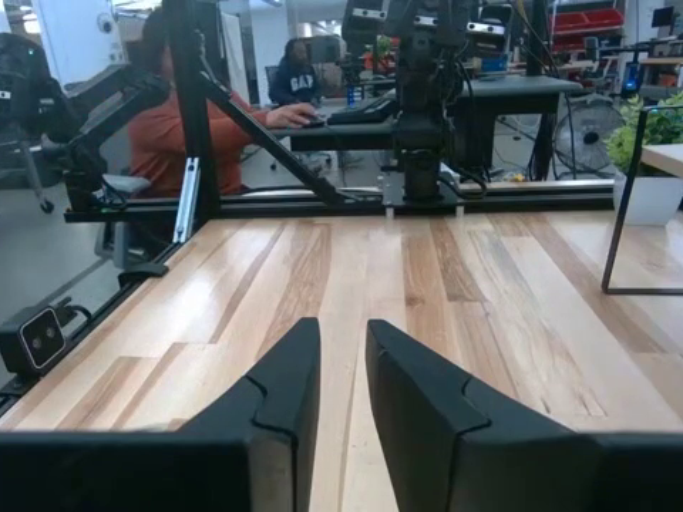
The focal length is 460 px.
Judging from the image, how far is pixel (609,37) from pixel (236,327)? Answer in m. 3.975 meters
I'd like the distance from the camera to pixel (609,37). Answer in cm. 344.2 centimeters
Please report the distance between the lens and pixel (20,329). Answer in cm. 36.3 centimeters
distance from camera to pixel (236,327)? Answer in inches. 15.8 inches
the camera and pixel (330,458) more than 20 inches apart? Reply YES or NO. NO
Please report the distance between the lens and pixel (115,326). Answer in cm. 39.7 centimeters
